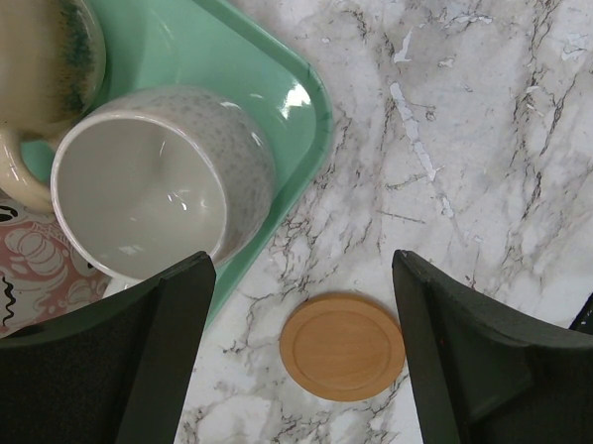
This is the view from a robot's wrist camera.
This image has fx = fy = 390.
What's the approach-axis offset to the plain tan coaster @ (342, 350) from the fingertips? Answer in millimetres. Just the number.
20
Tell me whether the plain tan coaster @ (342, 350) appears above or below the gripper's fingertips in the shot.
below
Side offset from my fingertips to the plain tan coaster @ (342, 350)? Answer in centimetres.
2.3 to the right
